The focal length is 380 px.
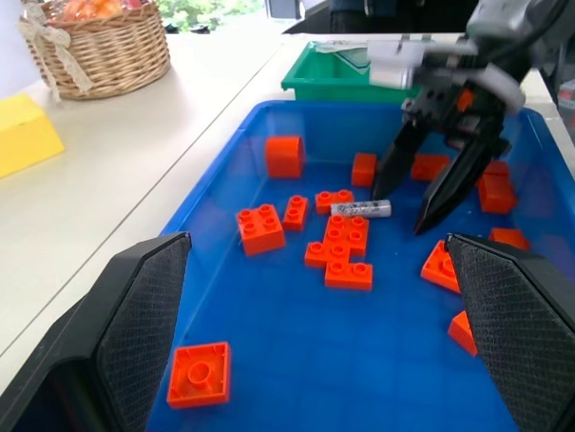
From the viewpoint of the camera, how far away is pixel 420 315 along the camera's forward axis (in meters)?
0.223

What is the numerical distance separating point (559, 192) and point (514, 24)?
10.6 cm

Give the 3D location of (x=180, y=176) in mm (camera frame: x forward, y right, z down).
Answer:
(372, -108, -39)

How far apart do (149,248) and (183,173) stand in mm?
310

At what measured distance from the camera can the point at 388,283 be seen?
0.797ft

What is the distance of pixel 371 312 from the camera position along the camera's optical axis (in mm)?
227

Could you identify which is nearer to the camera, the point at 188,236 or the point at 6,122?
the point at 188,236

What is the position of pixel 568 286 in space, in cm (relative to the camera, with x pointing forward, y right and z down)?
(6.7, 5.1, 1.3)

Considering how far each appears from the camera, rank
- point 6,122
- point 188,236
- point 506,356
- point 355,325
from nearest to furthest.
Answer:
point 506,356 < point 188,236 < point 355,325 < point 6,122

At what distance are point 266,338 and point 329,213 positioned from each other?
4.61 inches

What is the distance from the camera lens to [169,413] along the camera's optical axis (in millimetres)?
190

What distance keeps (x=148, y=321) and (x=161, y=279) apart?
0.034 feet

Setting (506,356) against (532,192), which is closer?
(506,356)

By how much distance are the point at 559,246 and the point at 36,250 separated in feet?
1.251

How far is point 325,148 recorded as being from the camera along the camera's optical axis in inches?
13.76

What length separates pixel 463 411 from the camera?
18.1 cm

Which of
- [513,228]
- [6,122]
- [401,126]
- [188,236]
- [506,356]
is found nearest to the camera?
[506,356]

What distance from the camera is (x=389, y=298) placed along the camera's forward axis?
0.768ft

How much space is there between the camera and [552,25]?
0.730 feet

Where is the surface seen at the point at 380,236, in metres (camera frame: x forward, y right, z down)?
(0.274, 0.068, 0.015)

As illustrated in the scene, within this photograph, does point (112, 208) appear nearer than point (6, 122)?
Yes

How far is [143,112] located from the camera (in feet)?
1.625

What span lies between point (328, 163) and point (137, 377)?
0.305 metres
